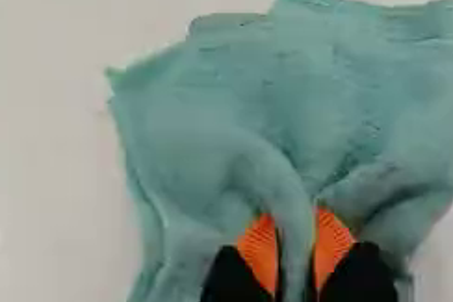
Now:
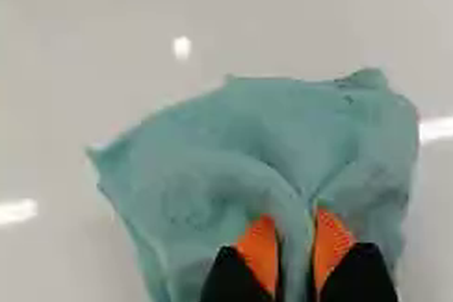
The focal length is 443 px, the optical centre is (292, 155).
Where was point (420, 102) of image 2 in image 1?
hidden
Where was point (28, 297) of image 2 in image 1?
out of view
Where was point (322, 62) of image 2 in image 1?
[139, 231]
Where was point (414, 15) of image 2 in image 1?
hidden
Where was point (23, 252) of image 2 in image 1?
out of view
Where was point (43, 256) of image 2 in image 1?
out of view
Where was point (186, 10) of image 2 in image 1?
out of view
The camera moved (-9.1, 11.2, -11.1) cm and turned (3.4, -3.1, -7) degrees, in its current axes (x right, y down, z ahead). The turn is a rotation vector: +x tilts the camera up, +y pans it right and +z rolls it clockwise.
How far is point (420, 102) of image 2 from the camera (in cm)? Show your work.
In image 1: hidden, so can't triangulate
Depth by eye ≈ 31.6 cm
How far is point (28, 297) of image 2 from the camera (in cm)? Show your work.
In image 1: out of view, so can't triangulate
Depth by eye ≈ 25.6 cm
